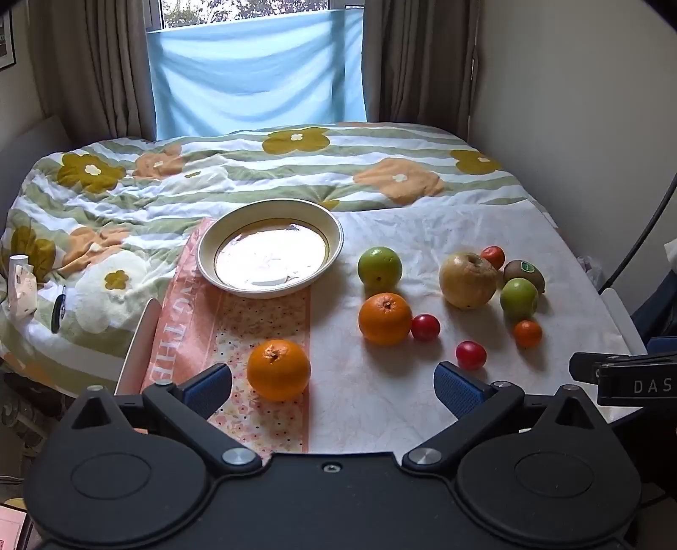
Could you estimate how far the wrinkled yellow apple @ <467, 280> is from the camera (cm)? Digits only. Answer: 33.2
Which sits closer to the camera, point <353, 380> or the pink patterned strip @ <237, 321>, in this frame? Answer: point <353, 380>
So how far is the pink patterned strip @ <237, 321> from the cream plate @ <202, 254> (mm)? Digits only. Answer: 115
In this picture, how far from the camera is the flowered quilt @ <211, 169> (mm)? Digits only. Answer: 1008
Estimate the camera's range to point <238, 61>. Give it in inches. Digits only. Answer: 47.9
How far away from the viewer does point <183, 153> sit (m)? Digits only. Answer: 1.093
